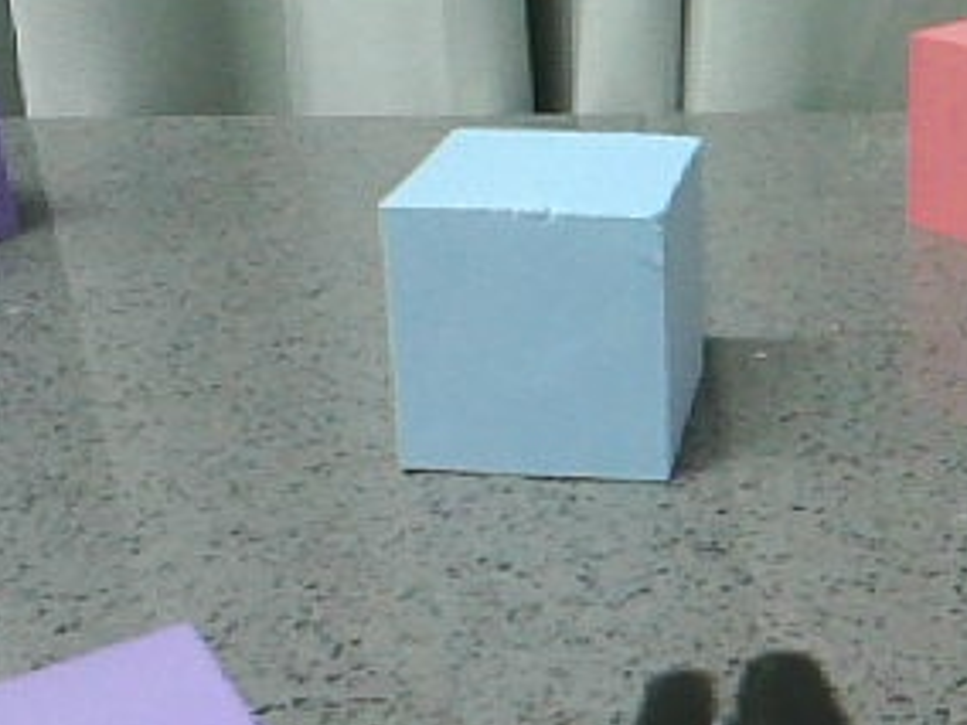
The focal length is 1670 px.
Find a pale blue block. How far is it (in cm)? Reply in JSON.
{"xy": [539, 250], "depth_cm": 34.4}
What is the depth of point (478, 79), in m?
0.639
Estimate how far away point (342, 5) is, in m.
0.641
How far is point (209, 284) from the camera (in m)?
0.477
